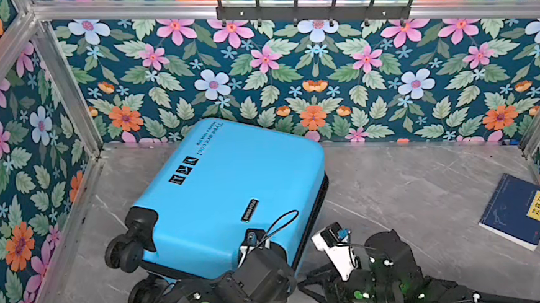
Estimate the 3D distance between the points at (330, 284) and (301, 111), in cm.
56.6
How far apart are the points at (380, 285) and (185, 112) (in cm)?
70.1
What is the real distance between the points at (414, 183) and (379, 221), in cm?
15.5
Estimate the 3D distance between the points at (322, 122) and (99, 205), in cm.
59.6
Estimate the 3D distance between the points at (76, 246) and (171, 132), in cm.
37.8
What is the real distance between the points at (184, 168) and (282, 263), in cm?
35.9
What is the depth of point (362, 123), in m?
1.209
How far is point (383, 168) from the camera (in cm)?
117.6
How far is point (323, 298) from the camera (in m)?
0.800
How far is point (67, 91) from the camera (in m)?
1.090
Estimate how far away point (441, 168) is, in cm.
117.4
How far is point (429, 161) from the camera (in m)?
1.195
